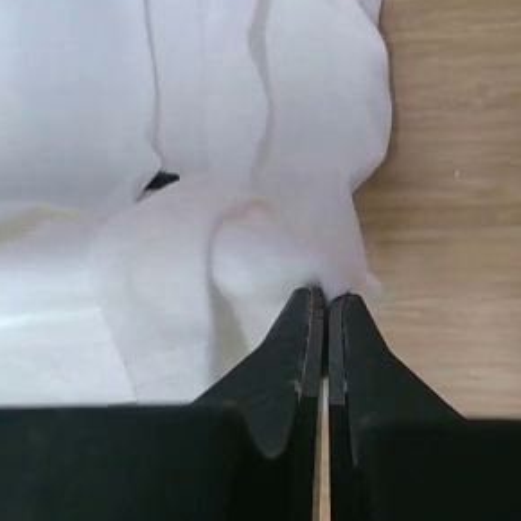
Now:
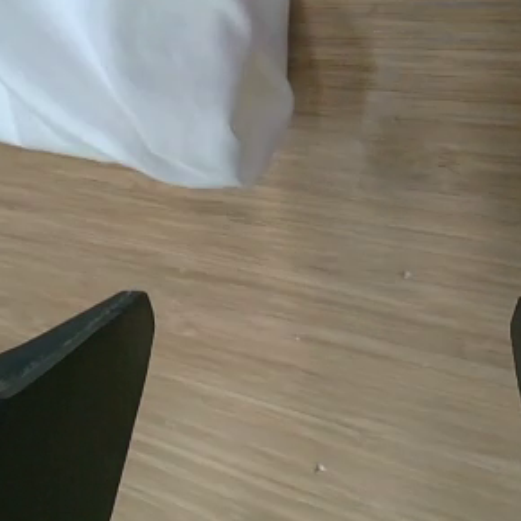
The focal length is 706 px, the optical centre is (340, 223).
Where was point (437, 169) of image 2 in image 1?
[476, 98]
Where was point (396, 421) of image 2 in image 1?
[449, 291]
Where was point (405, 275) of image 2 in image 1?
[455, 174]
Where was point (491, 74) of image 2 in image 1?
[506, 36]
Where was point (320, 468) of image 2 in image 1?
hidden
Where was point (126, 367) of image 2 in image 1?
on the gripper
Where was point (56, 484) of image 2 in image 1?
on the gripper
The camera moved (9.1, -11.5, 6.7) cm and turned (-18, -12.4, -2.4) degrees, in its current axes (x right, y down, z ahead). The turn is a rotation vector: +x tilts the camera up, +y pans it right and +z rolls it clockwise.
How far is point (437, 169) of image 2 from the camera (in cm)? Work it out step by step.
Match in image 1: (476, 98)
Lens distortion: small
Without the rotation = (476, 98) rotated by (18, 12.4, 2.4) degrees = (685, -163)
Parallax in y = -163 − 169 = -332 px
Pixels from centre = -163 − 223 = -386 px
Depth = (focal length × move down − pixels from centre × move ahead) / parallax = (706 × (-11.5) − (-386) × 6.7) / (-332) = (-8119 − (-2586.2)) / (-332) = -5532.8 / (-332) = 16.7 cm
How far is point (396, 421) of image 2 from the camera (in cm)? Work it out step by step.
Match in image 1: (449, 291)
Lens distortion: small
Without the rotation = (449, 291) rotated by (18, 12.4, 2.4) degrees = (620, 71)
Parallax in y = 71 − 421 = -350 px
Pixels from centre = 71 − 223 = -152 px
Depth = (focal length × move down − pixels from centre × move ahead) / parallax = (706 × (-11.5) − (-152) × 6.7) / (-350) = (-8119 − (-1018.4)) / (-350) = -7100.6 / (-350) = 20.3 cm
